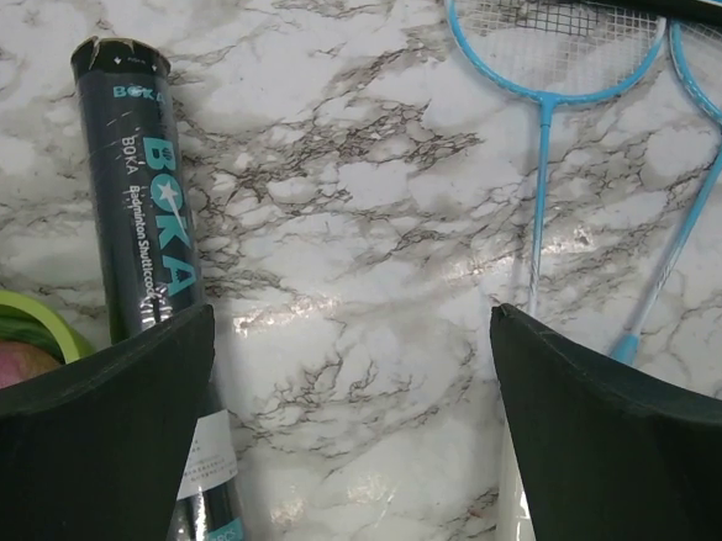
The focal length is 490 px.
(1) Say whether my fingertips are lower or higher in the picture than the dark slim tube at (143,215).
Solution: lower
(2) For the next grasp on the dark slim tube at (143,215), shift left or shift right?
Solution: left
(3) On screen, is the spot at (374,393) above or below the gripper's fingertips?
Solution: below
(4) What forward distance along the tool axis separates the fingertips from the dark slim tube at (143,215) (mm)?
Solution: 146 mm
